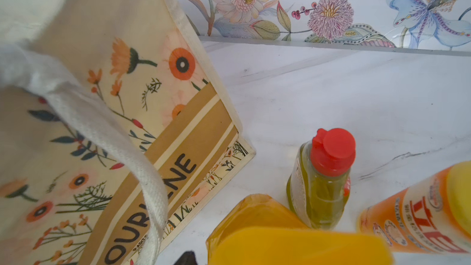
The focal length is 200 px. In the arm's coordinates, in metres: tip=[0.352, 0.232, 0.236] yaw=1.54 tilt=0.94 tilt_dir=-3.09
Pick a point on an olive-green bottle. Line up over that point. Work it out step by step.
Olive-green bottle: pixel (321, 182)
Going straight down, the gripper lands at: (276, 262)
Gap right in the picture ~ 0.043 m
Gap up in the picture ~ 0.053 m
Picture right, in the arm's axes = (cos(yaw), sin(yaw)) = (cos(1.54), sin(1.54)) = (0.031, 1.000)
Picture up, in the arm's axes = (-sin(yaw), cos(yaw)) = (-1.000, 0.031)
Move = gap right * picture right + gap up * picture up = 0.043 * (0.031, 1.000) + 0.053 * (-1.000, 0.031) = (-0.052, 0.045) m
Target = tip + move = (0.352, 0.232) + (-0.052, 0.045) = (0.300, 0.277) m
Distance to move = sqrt((-0.052)**2 + 0.045**2) = 0.069 m
Lined up already (within 0.02 m)? 0.069 >= 0.02, so no
